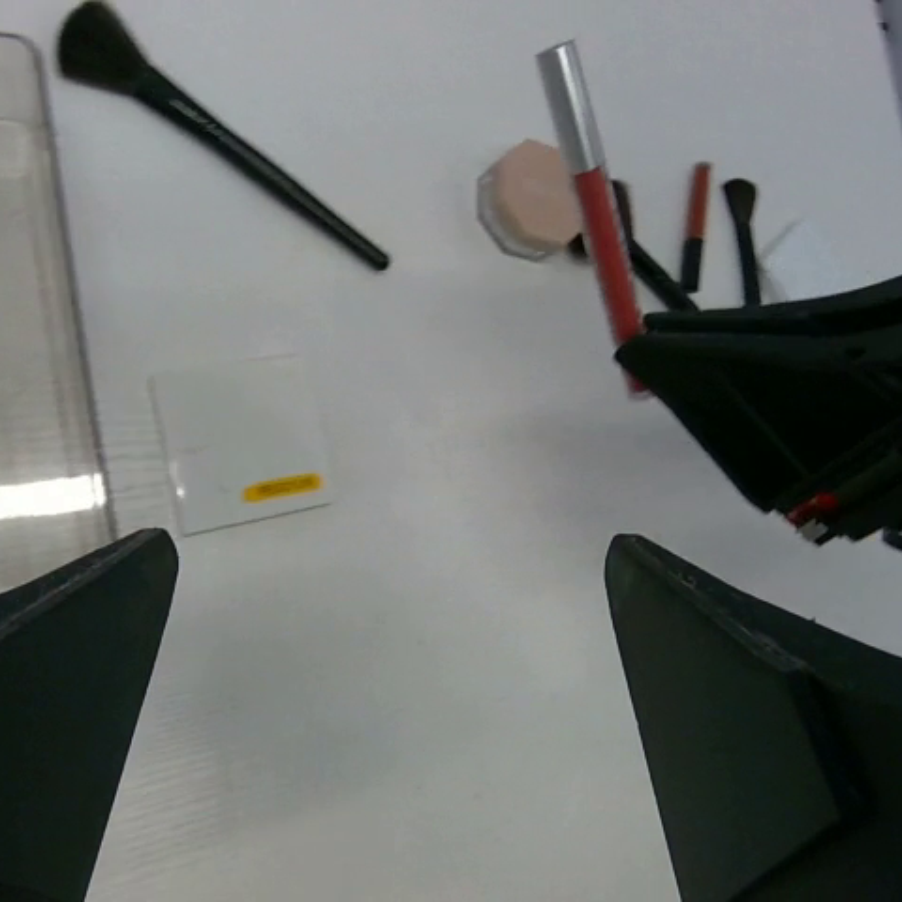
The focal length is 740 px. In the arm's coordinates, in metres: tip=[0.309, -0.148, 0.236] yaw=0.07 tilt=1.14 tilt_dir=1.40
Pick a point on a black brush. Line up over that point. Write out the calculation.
Black brush: at (100, 55)
Spot straight below the gripper: (187, 579)
Error right in the image ≈ -0.060 m
Error up in the image ≈ 0.241 m
Image right, in the arm's axes = (cos(yaw), sin(yaw)) = (cos(0.07), sin(0.07)) = (0.998, 0.070)
Image up, in the arm's axes = (-sin(yaw), cos(yaw)) = (-0.070, 0.998)
Move = error right · image right + error up · image up = -0.060 · (0.998, 0.070) + 0.241 · (-0.070, 0.998) = (-0.077, 0.236) m
Target = tip + move = (0.309, -0.148) + (-0.077, 0.236) = (0.232, 0.088) m
Length of the move = √((-0.077)² + 0.236²) = 0.248 m
Lined up before the move (within 0.02 m)? 0.248 ≥ 0.02, so no
